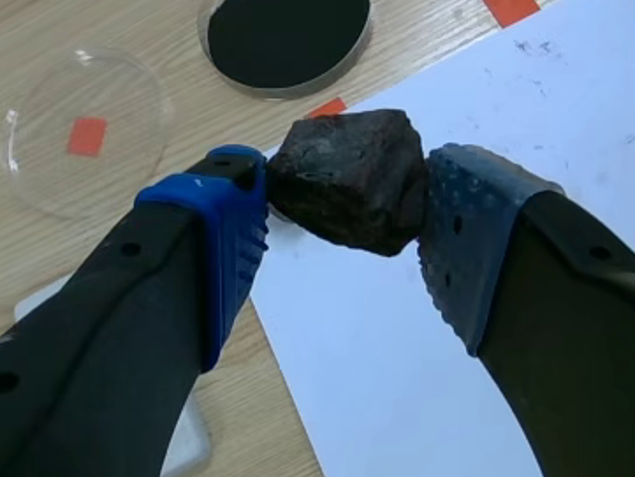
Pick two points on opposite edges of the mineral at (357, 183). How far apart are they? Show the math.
Real size ≈ 3.3 cm
Endpoints: (268, 183), (426, 183)
Apparent size = 426 - 268 = 158 px
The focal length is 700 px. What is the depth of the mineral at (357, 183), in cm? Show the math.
Depth = focal length × real size / apparent size = 700 × 3.3 / 158 = 14.6 cm
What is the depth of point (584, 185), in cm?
29.3
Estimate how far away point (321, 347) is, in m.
0.296
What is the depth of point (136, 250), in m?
0.105
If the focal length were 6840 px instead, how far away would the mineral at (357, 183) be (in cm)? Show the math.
Depth = focal length × real size / apparent size = 6840 × 3.3 / 158 = 142.9 cm
